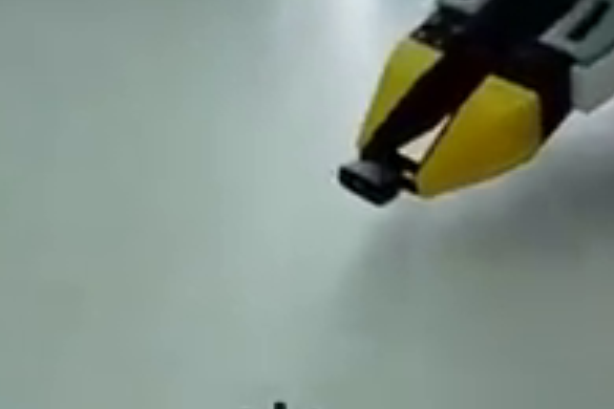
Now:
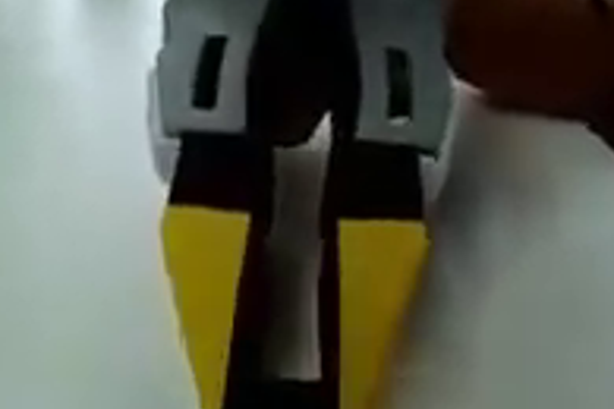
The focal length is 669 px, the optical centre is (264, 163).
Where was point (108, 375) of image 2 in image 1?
[460, 297]
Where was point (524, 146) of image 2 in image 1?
out of view
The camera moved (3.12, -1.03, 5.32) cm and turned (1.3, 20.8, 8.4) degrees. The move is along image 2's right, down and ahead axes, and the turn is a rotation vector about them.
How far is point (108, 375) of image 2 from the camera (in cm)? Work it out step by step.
In image 1: (460, 297)
Lens distortion: too large to triangulate
Depth ≈ 15.9 cm
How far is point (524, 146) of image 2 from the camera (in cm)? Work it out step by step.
In image 1: out of view, so can't triangulate
Depth ≈ 29.8 cm
